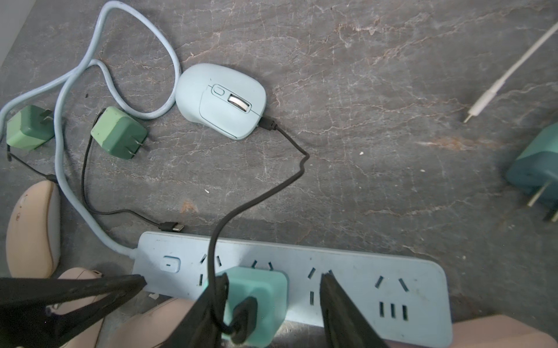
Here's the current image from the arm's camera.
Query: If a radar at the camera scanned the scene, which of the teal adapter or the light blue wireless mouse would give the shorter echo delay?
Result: The teal adapter
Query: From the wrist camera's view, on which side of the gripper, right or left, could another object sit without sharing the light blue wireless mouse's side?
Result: Right
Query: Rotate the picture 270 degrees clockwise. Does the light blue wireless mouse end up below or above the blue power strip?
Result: Below
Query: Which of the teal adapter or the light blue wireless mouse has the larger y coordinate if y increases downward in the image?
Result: The teal adapter
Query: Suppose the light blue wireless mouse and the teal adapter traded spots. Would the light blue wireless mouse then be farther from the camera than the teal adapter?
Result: No
